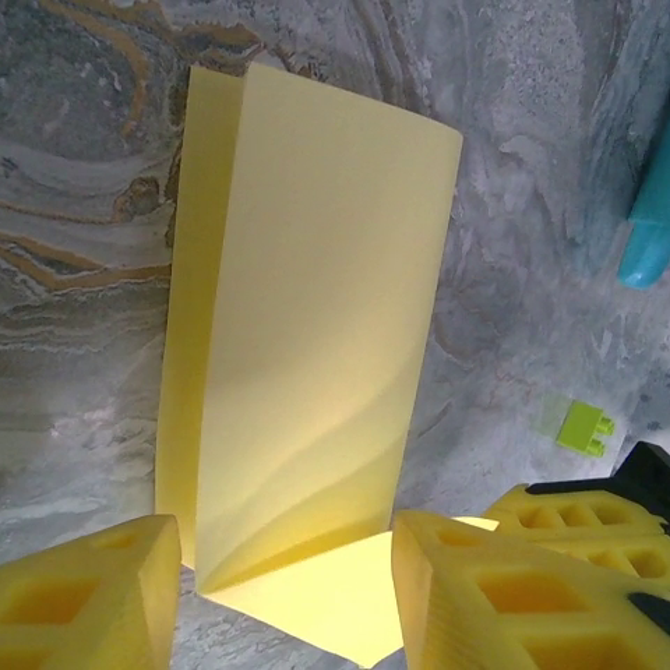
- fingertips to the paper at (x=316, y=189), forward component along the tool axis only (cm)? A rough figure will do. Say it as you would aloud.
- four centimetres
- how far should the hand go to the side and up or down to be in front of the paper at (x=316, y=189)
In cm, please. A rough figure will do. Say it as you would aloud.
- right by one centimetre, up by five centimetres
